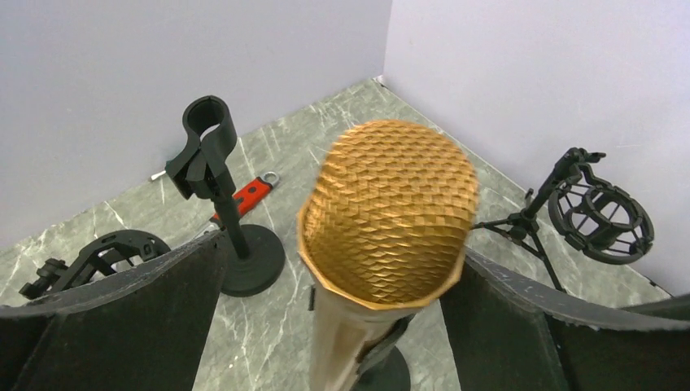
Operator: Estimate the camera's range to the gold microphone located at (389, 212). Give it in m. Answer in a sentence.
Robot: Its depth is about 0.097 m.
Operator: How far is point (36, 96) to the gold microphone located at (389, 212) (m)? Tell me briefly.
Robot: About 0.513 m.
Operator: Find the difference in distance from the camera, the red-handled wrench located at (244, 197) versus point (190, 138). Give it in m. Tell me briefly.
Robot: Around 0.237 m, I think.
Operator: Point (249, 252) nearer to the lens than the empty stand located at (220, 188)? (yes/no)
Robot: No.
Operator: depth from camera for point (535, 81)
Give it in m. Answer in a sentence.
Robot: Point (535, 81) sits about 0.539 m away.
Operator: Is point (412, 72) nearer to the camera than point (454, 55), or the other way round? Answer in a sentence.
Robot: That would be point (454, 55).
